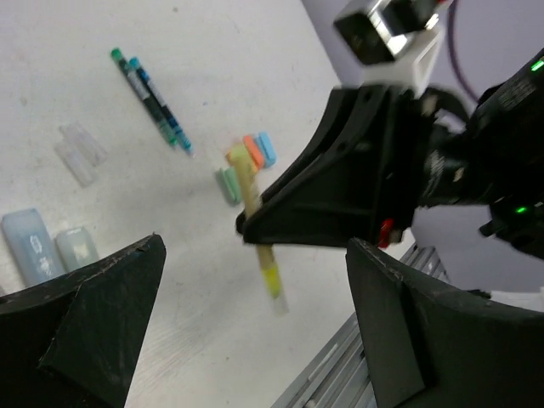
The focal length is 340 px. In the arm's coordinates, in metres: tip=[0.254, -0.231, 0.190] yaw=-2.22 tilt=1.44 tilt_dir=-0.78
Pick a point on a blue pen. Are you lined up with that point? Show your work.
Blue pen: at (182, 138)
Spot straight below the gripper: (106, 307)
Error right in the picture ~ 0.034 m
Error up in the picture ~ 0.185 m
Picture right, in the arm's axes = (cos(yaw), sin(yaw)) = (cos(-2.22), sin(-2.22)) = (-0.605, -0.797)
Picture up, in the arm's axes = (-sin(yaw), cos(yaw)) = (0.797, -0.605)
Move = error right * picture right + error up * picture up = 0.034 * (-0.605, -0.797) + 0.185 * (0.797, -0.605) = (0.127, -0.139) m
Target = tip + move = (0.254, -0.231) + (0.127, -0.139) = (0.381, -0.370) m
Distance to move = sqrt(0.127**2 + (-0.139)**2) = 0.188 m
Lined up (within 0.02 m)? 0.188 >= 0.02, so no
